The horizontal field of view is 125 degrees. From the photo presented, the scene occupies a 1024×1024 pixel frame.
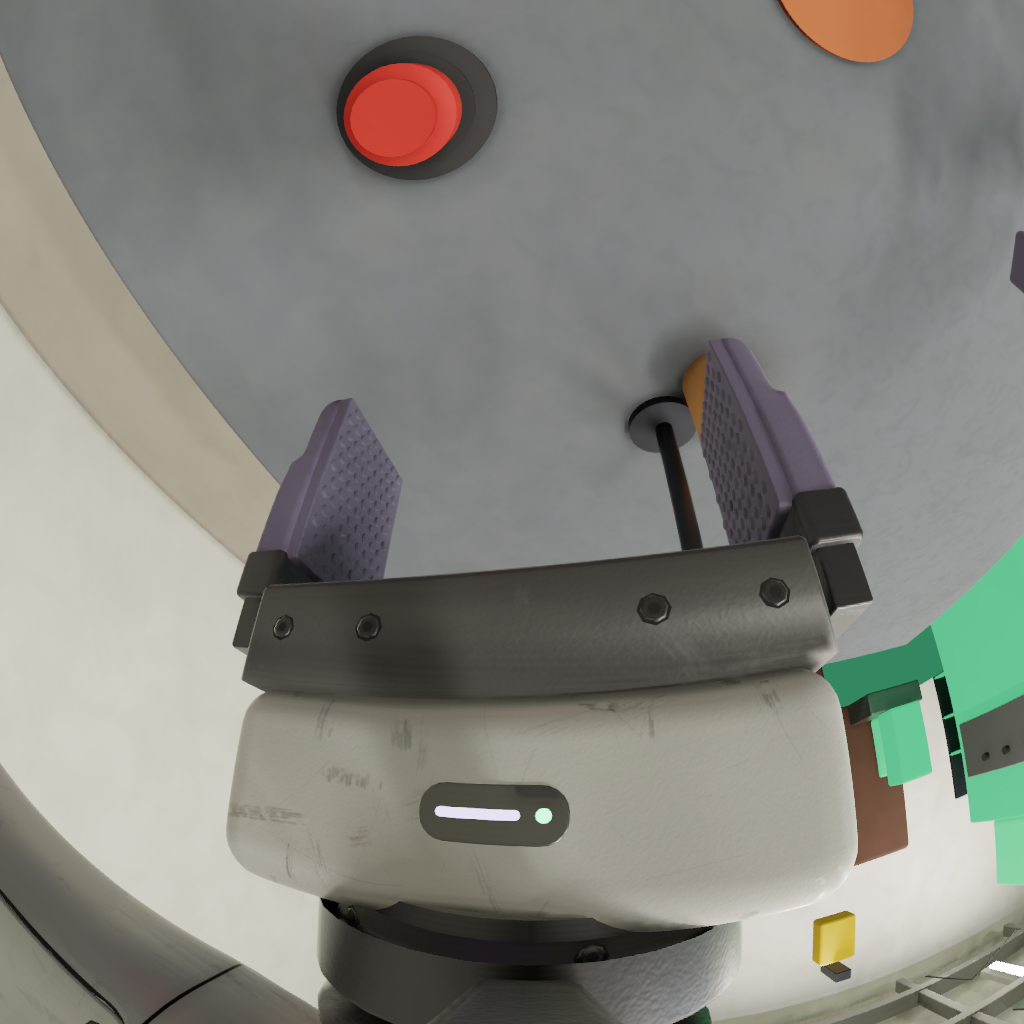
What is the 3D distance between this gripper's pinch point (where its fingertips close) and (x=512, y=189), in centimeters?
19.5

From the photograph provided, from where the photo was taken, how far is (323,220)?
0.800ft

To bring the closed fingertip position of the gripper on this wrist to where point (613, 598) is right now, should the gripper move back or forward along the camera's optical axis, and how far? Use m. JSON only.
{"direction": "back", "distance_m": 0.065}

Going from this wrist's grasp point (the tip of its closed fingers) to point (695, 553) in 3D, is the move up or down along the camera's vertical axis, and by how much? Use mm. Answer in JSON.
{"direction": "down", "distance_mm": 33}

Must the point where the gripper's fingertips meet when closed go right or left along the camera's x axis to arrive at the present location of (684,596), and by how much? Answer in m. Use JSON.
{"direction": "right", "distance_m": 0.018}

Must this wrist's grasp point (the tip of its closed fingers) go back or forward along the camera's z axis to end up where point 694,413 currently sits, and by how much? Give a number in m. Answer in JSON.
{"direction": "forward", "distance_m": 0.195}

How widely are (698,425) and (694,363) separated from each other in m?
0.053

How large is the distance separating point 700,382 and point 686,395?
2.5cm

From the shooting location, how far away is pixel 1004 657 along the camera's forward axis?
1.786 metres

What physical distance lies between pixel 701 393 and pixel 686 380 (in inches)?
1.16

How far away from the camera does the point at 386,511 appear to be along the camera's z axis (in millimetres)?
138

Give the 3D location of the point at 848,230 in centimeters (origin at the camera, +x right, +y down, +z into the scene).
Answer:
(23.0, -19.2, 22.1)

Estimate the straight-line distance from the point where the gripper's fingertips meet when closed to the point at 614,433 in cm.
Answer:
28.4

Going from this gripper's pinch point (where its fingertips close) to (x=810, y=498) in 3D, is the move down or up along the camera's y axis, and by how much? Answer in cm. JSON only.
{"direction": "down", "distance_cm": 2.4}

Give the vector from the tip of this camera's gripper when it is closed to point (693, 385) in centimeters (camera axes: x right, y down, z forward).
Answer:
(12.9, -6.8, 19.6)

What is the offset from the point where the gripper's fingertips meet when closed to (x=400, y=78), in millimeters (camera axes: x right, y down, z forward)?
(-57, -169, 15)

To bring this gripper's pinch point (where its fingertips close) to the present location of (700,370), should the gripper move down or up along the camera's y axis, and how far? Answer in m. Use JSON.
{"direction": "up", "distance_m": 0.079}

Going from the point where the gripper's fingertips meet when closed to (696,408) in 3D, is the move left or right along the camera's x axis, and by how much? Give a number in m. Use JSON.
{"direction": "right", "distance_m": 0.128}

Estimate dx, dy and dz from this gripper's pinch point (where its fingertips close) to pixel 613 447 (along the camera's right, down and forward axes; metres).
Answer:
(0.085, -0.031, 0.283)

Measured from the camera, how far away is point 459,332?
0.319m
